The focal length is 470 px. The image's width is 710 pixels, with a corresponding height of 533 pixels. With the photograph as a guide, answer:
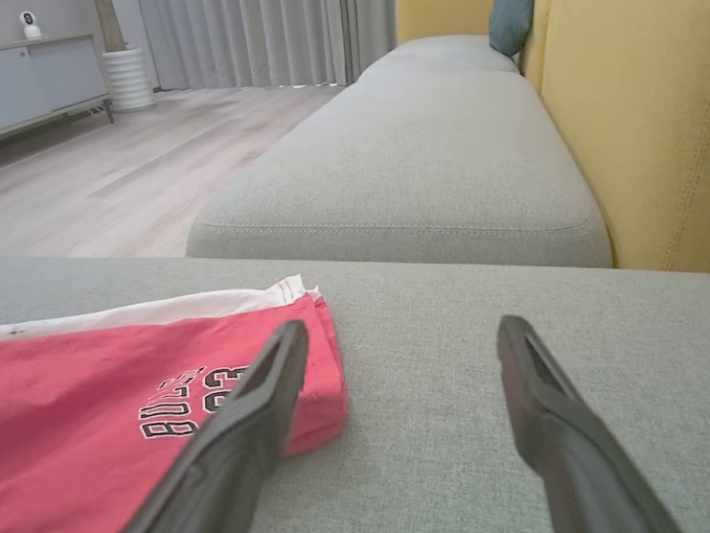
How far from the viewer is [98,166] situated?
2.209m

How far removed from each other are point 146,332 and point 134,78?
350.3cm

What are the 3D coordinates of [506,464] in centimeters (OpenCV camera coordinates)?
(7.0, 9.1, 20.8)

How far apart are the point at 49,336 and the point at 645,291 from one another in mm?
394

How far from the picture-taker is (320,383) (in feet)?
0.759

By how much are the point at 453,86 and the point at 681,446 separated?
109.8 centimetres

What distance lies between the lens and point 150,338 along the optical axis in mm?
285

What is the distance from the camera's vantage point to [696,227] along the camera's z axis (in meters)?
0.444

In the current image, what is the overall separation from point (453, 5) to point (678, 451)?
2724 mm

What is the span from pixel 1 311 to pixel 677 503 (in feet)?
1.581

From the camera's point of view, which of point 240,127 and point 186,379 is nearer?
point 186,379

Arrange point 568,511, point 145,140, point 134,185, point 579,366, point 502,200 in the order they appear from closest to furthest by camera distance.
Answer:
1. point 568,511
2. point 579,366
3. point 502,200
4. point 134,185
5. point 145,140

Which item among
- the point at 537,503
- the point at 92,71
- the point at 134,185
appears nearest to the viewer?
the point at 537,503

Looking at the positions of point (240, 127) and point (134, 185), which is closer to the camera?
point (134, 185)

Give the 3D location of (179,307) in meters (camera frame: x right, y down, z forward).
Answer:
(-0.117, 0.028, 0.326)

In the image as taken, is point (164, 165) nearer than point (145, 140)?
Yes

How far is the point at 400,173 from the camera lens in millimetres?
648

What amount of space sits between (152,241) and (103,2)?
254.3 cm

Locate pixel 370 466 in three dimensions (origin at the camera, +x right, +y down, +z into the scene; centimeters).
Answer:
(0.7, 9.4, 21.6)

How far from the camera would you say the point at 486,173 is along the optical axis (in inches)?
24.69

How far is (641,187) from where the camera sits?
19.93 inches

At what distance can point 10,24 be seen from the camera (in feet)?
8.997

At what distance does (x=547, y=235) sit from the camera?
21.14 inches
